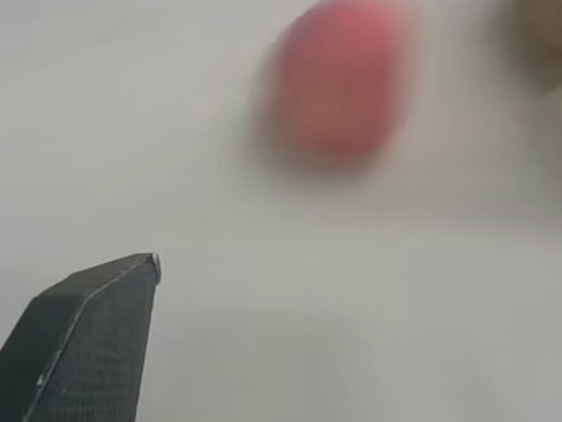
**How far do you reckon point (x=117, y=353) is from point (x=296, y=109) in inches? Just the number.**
6.3

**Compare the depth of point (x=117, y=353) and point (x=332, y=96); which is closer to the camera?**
point (x=117, y=353)

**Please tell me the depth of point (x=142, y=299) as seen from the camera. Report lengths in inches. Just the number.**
3.7

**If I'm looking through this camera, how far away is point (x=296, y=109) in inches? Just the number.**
9.1

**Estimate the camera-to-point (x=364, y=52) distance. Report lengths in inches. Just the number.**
8.8

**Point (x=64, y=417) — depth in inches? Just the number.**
2.6

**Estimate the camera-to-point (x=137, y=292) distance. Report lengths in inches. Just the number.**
3.6

